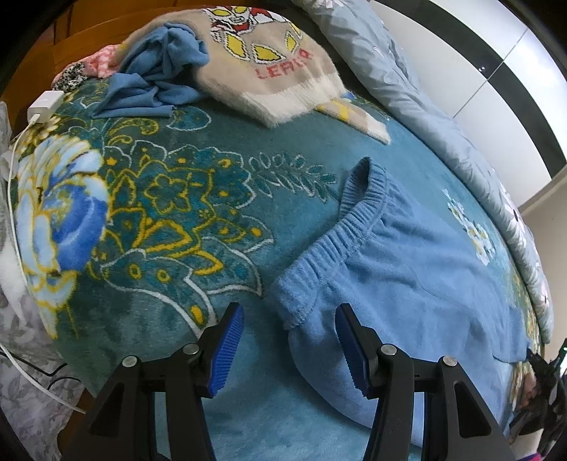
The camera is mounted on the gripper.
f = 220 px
<question>Measure the straight-line distance from the surface at (178, 165) to the surface at (411, 361). In centimetres, please. Use a full sentence.</question>
<answer>The real-world distance between the surface at (178, 165) and the surface at (411, 361) is approximately 20.7 centimeters.</answer>
<question>Locate a teal floral blanket with one point.</question>
<answer>(160, 199)</answer>
<question>Camera distance of the surface at (370, 243)? In centimetres, please. Use a full sentence.</question>
<answer>The surface at (370, 243) appears at a camera distance of 16.0 centimeters.</answer>
